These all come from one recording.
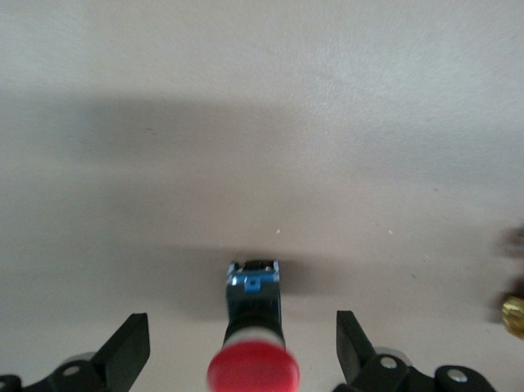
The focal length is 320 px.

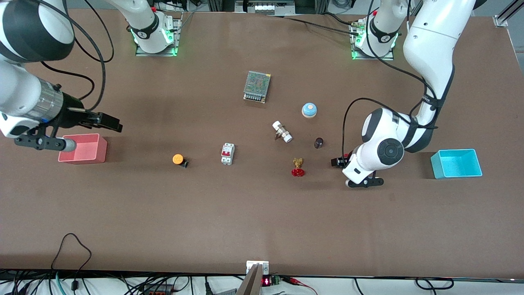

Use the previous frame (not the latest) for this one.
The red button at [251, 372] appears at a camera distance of 5.0 in.
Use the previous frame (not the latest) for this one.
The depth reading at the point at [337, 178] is 7.1 in.
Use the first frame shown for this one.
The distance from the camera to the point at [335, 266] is 7.7 in.
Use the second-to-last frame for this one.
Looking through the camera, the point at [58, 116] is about 6.5 in away.
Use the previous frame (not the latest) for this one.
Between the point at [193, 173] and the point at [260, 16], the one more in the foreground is the point at [260, 16].
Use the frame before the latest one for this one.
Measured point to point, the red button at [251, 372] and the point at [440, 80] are 6.6 in apart.
